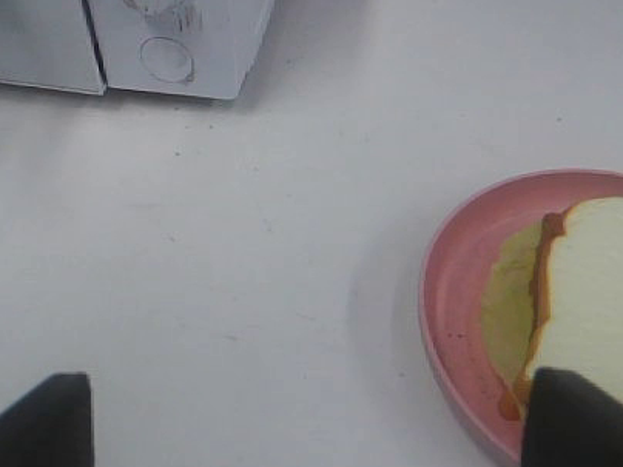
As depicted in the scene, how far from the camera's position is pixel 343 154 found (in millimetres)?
514

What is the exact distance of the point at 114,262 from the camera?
45.2cm

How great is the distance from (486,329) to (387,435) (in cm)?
7.7

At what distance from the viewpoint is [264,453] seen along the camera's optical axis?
374 millimetres

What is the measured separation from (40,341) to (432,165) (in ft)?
0.867

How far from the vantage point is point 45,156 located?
1.684 feet

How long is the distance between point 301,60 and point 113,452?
1.082ft

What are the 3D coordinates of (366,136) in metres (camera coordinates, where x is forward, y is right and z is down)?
(0.527, 0.038, -0.067)

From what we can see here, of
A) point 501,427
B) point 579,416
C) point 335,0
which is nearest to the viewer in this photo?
point 579,416

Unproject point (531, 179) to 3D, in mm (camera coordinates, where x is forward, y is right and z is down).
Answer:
(455, 129, -32)

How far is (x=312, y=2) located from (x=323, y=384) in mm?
361

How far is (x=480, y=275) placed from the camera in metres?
0.432

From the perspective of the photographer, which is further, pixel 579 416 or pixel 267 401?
pixel 267 401

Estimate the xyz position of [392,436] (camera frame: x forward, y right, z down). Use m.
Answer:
(0.379, 0.040, 0.100)

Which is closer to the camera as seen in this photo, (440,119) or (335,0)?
(440,119)

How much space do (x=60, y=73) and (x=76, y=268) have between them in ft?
0.532

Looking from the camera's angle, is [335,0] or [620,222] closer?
[620,222]

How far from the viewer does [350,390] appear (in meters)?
0.396

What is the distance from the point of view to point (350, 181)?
1.633 feet

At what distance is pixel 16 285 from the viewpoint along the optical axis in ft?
1.447

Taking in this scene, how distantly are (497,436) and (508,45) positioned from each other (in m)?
0.346

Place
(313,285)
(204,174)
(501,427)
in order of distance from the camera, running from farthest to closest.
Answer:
(204,174), (313,285), (501,427)

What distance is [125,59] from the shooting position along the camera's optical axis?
0.516 m
